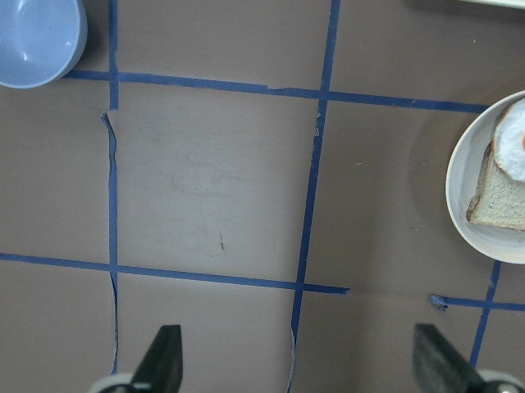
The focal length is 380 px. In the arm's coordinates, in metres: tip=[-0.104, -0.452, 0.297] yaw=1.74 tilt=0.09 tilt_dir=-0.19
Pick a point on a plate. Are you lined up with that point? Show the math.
Plate: pixel (502, 245)
Going straight down, the gripper lands at: (284, 197)
Error right in the image ~ 0.257 m
Error up in the image ~ -0.060 m
Image right, in the arm's axes = (cos(yaw), sin(yaw)) = (cos(1.74), sin(1.74)) = (-0.168, 0.986)
Image up, in the arm's axes = (-sin(yaw), cos(yaw)) = (-0.986, -0.168)
Move = error right * image right + error up * image up = 0.257 * (-0.168, 0.986) + (-0.060) * (-0.986, -0.168) = (0.016, 0.263) m
Goal = tip + move = (-0.104, -0.452) + (0.016, 0.263) = (-0.088, -0.189) m
Length of the move = sqrt(0.016**2 + 0.263**2) = 0.263 m
Lined up (within 0.02 m)? 0.263 >= 0.02, so no
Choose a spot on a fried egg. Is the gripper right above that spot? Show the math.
Fried egg: pixel (509, 135)
Going straight down, the gripper lands at: (284, 197)
Error right in the image ~ 0.241 m
Error up in the image ~ 0.069 m
Image right, in the arm's axes = (cos(yaw), sin(yaw)) = (cos(1.74), sin(1.74)) = (-0.168, 0.986)
Image up, in the arm's axes = (-sin(yaw), cos(yaw)) = (-0.986, -0.168)
Move = error right * image right + error up * image up = 0.241 * (-0.168, 0.986) + 0.069 * (-0.986, -0.168) = (-0.109, 0.226) m
Goal = tip + move = (-0.104, -0.452) + (-0.109, 0.226) = (-0.213, -0.226) m
Length of the move = sqrt((-0.109)**2 + 0.226**2) = 0.251 m
Lined up (within 0.02 m)? 0.251 >= 0.02, so no
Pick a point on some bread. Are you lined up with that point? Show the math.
Bread: pixel (496, 205)
Going straight down, the gripper lands at: (284, 197)
Error right in the image ~ 0.240 m
Error up in the image ~ -0.009 m
Image right, in the arm's axes = (cos(yaw), sin(yaw)) = (cos(1.74), sin(1.74)) = (-0.168, 0.986)
Image up, in the arm's axes = (-sin(yaw), cos(yaw)) = (-0.986, -0.168)
Move = error right * image right + error up * image up = 0.240 * (-0.168, 0.986) + (-0.009) * (-0.986, -0.168) = (-0.031, 0.238) m
Goal = tip + move = (-0.104, -0.452) + (-0.031, 0.238) = (-0.135, -0.214) m
Length of the move = sqrt((-0.031)**2 + 0.238**2) = 0.240 m
Lined up (within 0.02 m)? 0.240 >= 0.02, so no
